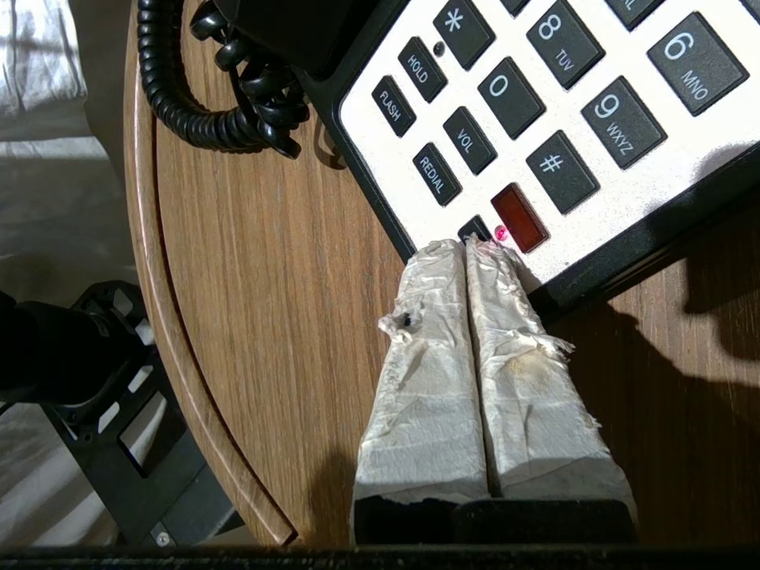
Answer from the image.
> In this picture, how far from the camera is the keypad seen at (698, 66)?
3 inches
